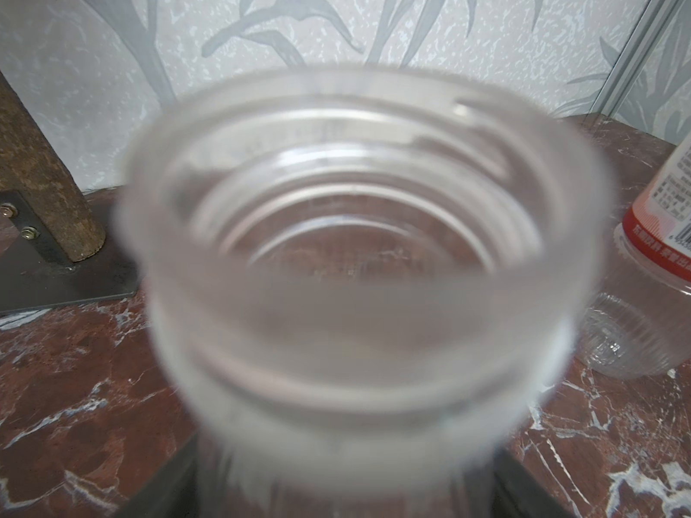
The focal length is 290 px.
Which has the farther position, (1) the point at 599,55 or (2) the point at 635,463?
(1) the point at 599,55

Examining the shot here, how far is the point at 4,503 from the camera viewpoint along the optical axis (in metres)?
0.161

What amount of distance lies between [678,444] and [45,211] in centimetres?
49.3

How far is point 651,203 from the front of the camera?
0.166 m

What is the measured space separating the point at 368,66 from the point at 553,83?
391 mm

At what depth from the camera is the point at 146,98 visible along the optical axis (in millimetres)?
362

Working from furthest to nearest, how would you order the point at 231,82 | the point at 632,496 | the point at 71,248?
the point at 231,82 > the point at 71,248 > the point at 632,496

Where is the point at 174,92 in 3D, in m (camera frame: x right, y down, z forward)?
(-0.220, -0.200, 0.369)

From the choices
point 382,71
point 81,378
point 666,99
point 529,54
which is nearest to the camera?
point 81,378

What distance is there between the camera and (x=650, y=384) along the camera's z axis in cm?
21.8

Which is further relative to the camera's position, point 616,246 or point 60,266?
point 60,266

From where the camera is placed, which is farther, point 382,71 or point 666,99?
point 666,99

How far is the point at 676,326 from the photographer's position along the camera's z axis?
0.568 ft

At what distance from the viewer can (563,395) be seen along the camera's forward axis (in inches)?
8.29

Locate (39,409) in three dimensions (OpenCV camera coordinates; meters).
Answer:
(-0.208, 0.095, 0.194)

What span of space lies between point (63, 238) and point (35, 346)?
0.089 meters

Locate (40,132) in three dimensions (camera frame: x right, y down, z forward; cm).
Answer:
(-24.6, -9.5, 23.0)

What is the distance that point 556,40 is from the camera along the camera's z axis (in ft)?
1.661

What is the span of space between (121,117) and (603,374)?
0.559 metres

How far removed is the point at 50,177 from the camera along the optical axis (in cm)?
23.7

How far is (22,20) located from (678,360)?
62.3 centimetres

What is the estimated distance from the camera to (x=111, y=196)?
35.8cm

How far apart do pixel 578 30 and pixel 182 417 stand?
765mm
